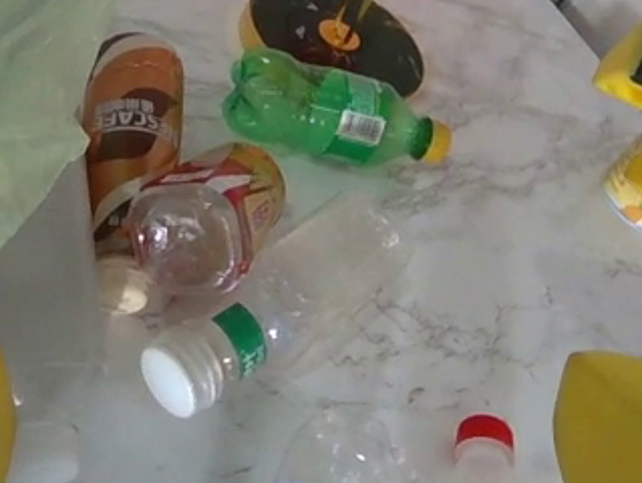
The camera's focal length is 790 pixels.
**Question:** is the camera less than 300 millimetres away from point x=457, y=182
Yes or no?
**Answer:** no

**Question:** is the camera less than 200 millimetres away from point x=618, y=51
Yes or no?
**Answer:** no

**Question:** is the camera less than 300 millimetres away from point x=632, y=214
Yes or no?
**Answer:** no

